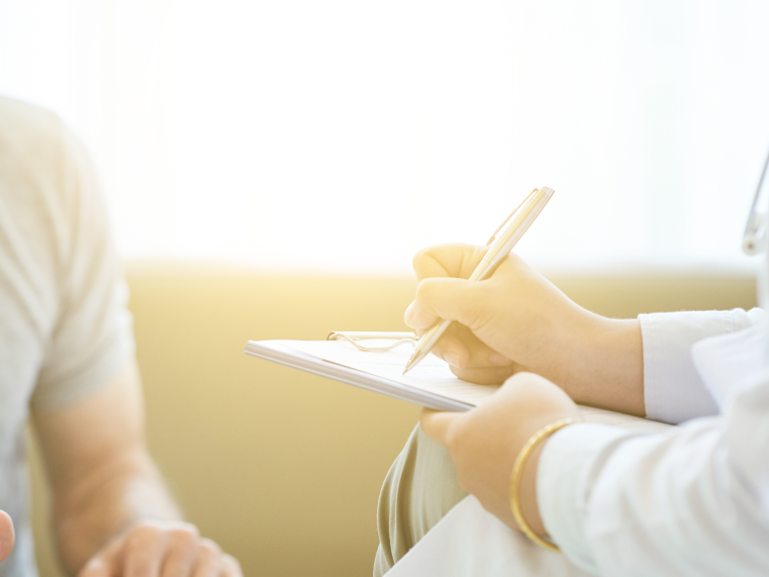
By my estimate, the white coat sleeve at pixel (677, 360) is 66 centimeters from the camera.
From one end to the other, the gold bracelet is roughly 6 centimeters.
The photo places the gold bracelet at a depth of 50 centimeters.
